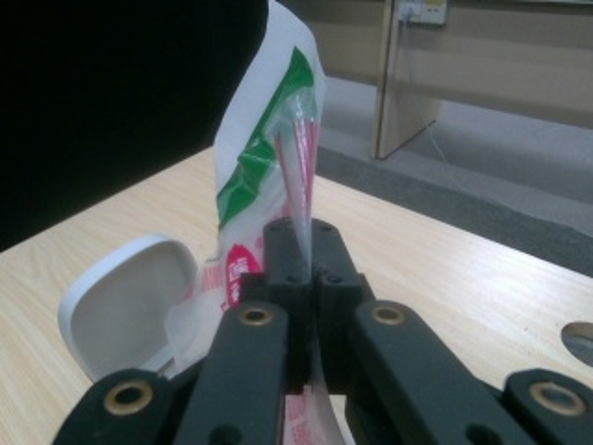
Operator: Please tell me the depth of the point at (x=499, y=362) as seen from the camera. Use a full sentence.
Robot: The estimated depth of the point at (x=499, y=362) from the camera is 34.0 centimeters.
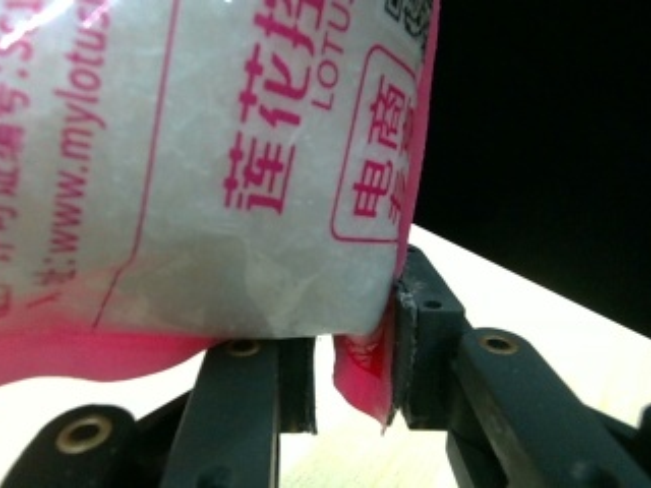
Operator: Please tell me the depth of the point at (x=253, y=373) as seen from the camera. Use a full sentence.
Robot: The estimated depth of the point at (x=253, y=373) from the camera is 6.6 centimeters.
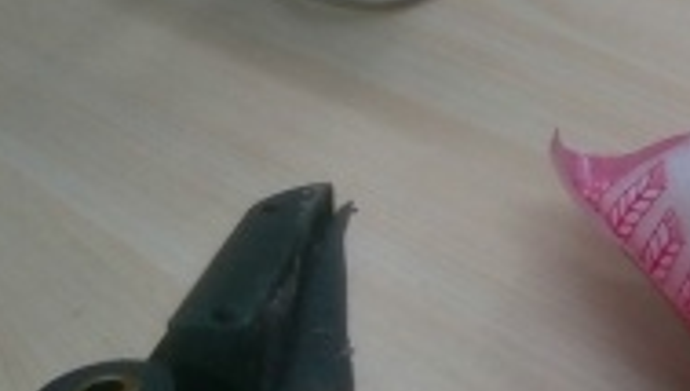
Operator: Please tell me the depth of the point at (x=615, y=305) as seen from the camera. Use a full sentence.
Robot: The estimated depth of the point at (x=615, y=305) from the camera is 17.1 centimeters.
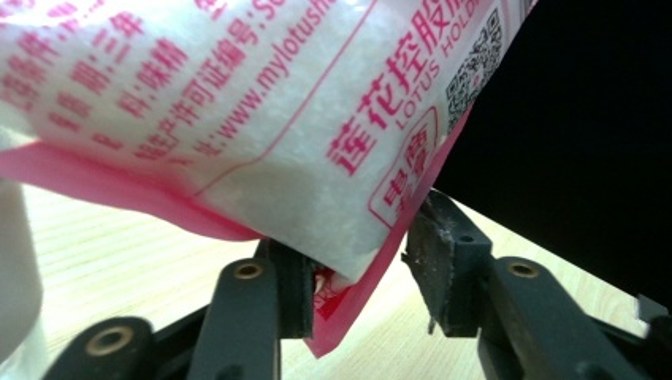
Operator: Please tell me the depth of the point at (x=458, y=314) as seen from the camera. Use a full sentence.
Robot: The estimated depth of the point at (x=458, y=314) from the camera is 7.9 centimeters.
